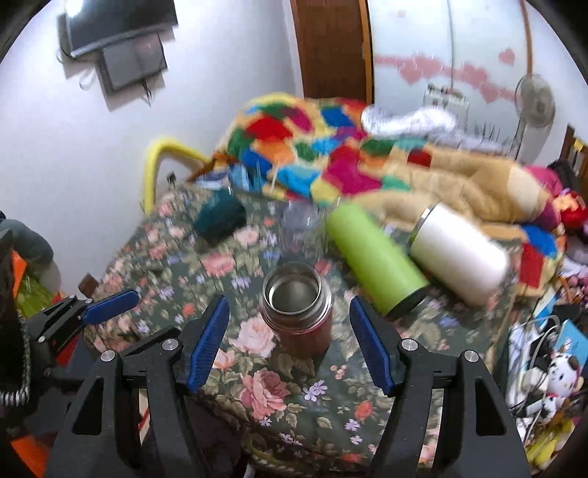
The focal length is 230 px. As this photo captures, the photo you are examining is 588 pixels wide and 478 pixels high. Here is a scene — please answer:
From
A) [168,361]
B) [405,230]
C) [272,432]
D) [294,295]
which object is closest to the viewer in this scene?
[168,361]

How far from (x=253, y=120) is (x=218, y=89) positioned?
1062mm

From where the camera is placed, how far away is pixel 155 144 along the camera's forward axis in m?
1.12

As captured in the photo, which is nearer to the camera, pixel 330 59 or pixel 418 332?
pixel 418 332

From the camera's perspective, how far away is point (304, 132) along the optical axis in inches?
31.48

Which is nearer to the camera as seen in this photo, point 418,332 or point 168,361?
point 168,361

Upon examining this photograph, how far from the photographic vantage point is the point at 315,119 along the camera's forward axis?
33.72 inches

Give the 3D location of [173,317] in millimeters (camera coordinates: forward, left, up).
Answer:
(304, 173, -114)

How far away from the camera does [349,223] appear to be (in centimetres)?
29.2

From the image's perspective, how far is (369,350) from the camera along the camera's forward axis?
7.8 centimetres

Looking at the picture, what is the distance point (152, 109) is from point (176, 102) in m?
0.19

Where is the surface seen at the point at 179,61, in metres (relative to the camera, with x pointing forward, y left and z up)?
(1.010, 0.705, 1.197)

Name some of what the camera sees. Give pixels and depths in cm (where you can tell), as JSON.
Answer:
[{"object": "white bottle", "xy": [459, 254], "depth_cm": 21.4}, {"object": "patchwork quilt", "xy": [330, 154], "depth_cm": 72.1}, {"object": "dark teal cup", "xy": [220, 217], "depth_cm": 36.7}, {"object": "floral tablecloth", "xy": [275, 390], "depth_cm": 22.1}, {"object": "clear glass", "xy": [299, 228]}, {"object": "green bottle", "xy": [370, 257], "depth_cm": 25.5}]

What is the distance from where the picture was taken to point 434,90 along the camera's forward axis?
45.30 inches

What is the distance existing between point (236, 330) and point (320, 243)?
0.16 meters

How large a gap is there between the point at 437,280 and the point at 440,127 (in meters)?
0.69

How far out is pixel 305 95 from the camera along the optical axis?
2437mm

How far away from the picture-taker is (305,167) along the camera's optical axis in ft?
2.20
